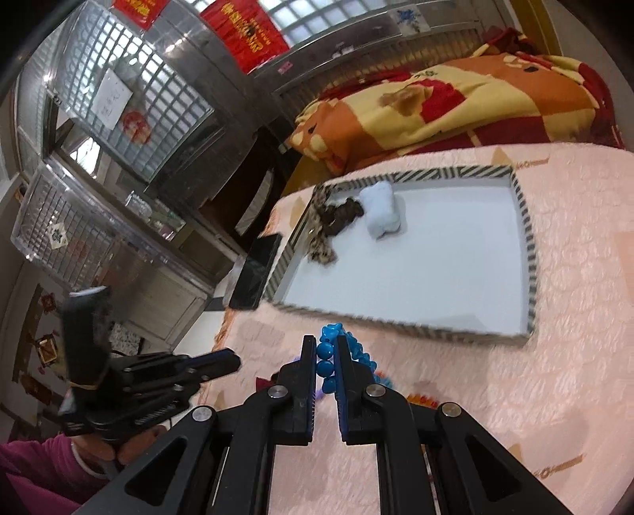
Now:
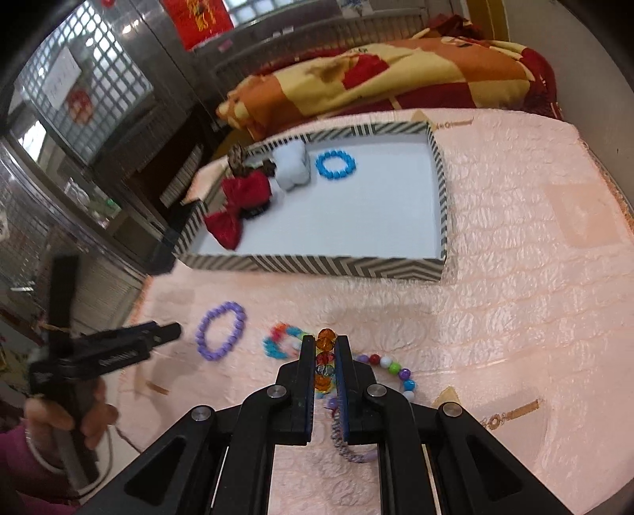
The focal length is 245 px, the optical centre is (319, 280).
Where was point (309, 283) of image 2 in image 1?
[402, 342]
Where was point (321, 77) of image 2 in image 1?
[399, 109]
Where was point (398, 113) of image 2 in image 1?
[479, 151]
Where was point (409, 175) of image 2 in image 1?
[497, 227]
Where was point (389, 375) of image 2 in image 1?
hidden
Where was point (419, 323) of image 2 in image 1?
[501, 386]
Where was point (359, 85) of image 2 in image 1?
[438, 119]
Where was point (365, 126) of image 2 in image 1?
[451, 168]
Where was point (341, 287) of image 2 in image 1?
[436, 349]
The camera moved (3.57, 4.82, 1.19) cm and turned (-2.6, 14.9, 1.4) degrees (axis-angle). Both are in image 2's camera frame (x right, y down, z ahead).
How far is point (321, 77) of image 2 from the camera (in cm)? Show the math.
Match in image 1: (399, 109)
Lens distortion: too large to triangulate
Estimated depth ≈ 29.9 cm
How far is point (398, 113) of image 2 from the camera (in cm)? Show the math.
Match in image 1: (479, 151)
Lens distortion: too large to triangulate
Estimated depth ≈ 30.4 cm
